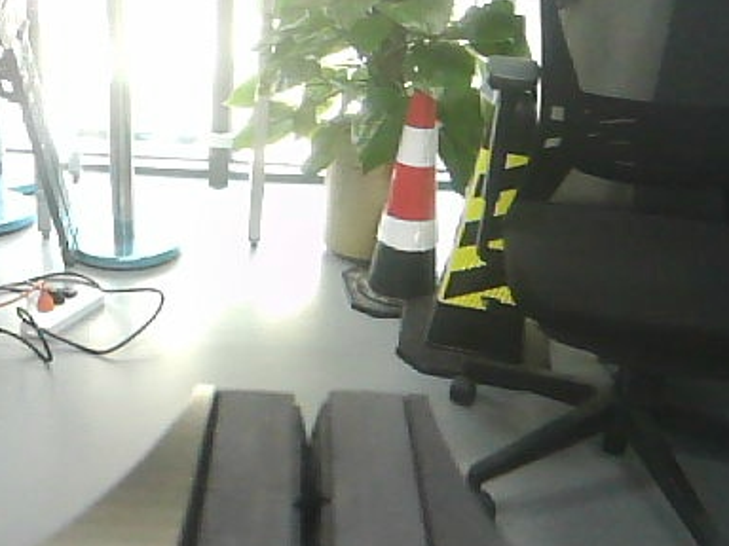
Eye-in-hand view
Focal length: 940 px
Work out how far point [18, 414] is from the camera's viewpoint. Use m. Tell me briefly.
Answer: Roughly 1.65 meters.
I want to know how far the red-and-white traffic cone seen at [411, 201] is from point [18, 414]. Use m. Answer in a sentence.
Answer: I'd say 0.96 meters.
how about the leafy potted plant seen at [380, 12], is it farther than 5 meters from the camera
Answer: no
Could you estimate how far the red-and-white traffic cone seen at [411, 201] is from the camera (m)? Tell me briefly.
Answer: Maybe 2.12 meters.
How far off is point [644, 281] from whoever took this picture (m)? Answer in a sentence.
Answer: Point [644, 281] sits about 1.31 meters away.
